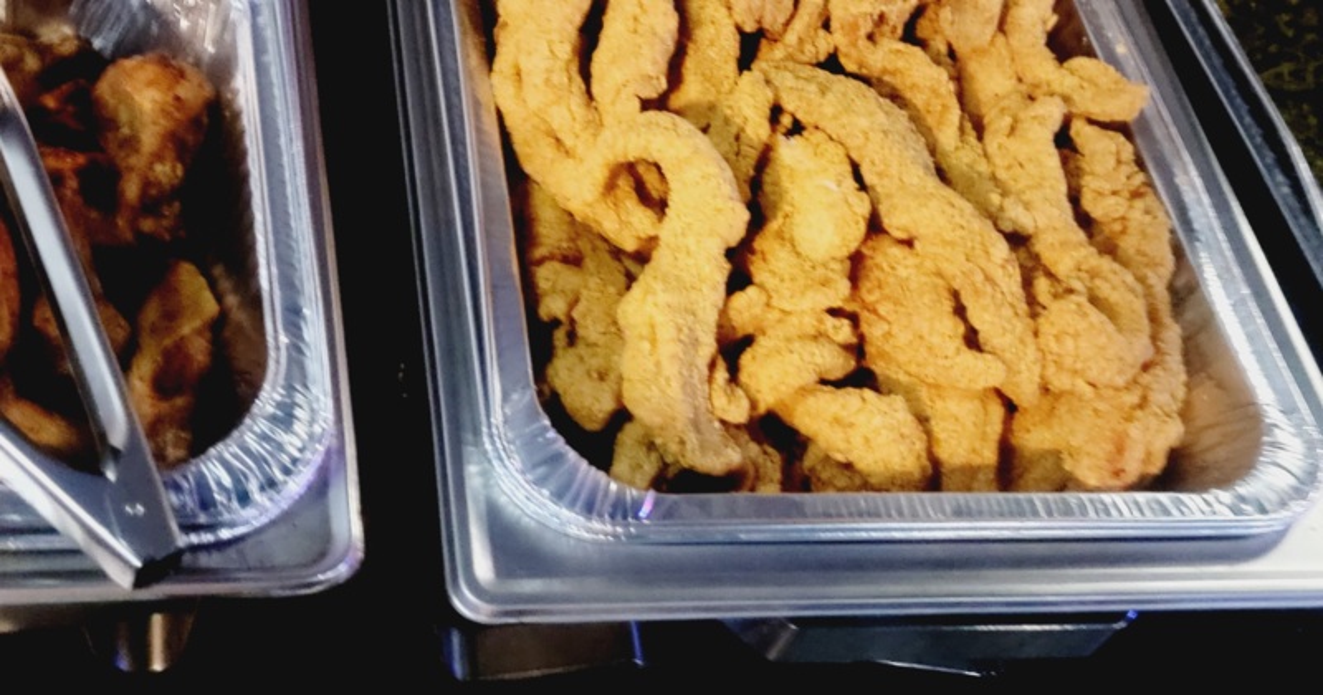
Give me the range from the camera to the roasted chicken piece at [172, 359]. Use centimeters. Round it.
55cm.
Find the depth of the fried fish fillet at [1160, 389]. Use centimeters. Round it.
62cm.
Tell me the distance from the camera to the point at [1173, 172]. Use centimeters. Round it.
70cm.
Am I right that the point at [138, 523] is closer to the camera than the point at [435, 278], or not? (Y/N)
Y.
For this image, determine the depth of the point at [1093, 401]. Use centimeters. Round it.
61cm.
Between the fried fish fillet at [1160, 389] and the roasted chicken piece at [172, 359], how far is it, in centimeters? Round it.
38cm.
